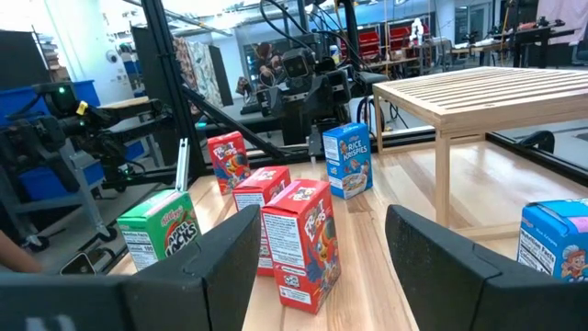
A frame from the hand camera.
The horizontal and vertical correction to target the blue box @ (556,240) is 16.3 cm right and 5.8 cm down.
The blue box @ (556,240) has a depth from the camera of 19.5 cm.
